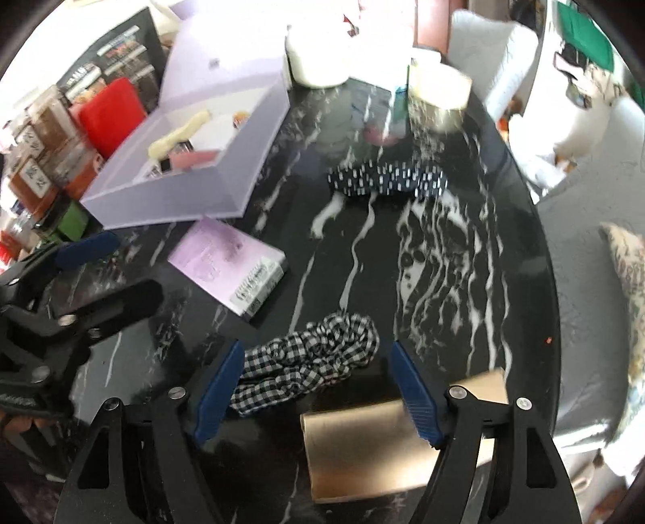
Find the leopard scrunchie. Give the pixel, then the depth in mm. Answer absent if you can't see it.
absent

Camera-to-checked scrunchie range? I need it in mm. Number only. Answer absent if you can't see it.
138

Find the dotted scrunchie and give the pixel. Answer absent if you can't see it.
(387, 179)

